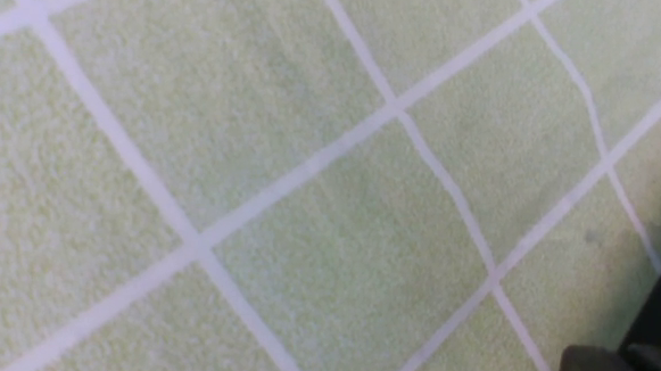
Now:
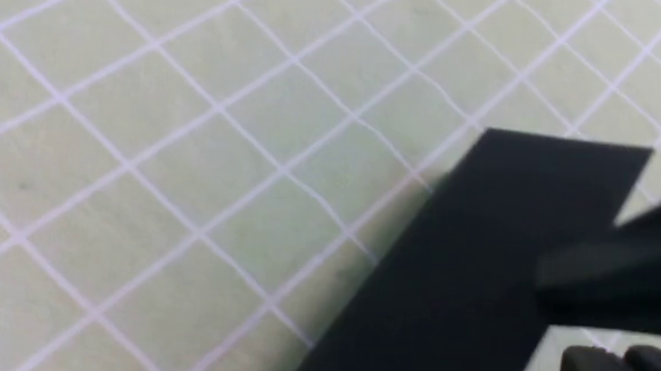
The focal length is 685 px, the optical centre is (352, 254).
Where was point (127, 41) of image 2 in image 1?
out of view
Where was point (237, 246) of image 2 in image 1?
[453, 148]
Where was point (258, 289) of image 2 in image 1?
[479, 244]
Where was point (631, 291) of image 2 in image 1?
out of view
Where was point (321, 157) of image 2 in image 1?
[586, 6]
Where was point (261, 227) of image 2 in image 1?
[491, 117]
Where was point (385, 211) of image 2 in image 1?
[655, 133]
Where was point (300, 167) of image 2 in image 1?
[557, 16]
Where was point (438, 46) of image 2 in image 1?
out of view
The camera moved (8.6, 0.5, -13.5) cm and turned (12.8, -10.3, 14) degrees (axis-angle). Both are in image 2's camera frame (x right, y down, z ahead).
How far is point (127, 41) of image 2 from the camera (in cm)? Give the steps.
Same point in image 1: out of view, so can't triangulate
Depth ≈ 28.9 cm
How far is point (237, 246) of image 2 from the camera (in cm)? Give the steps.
Same point in image 1: (453, 148)
Lens distortion: small
With the camera's turn undone = (453, 148) rotated by (-12.8, 10.3, -14) degrees = (569, 262)
Shift in x = 569 − 237 = 332 px
Pixels from centre = 569 − 352 = 217 px
Depth = (focal length × move right − pixels from centre × move ahead) ÷ shift = (685 × 8.6 − 217 × (-13.5)) ÷ 332 = (5891 − (-2929.5)) ÷ 332 = 8820.5 ÷ 332 = 26.6 cm
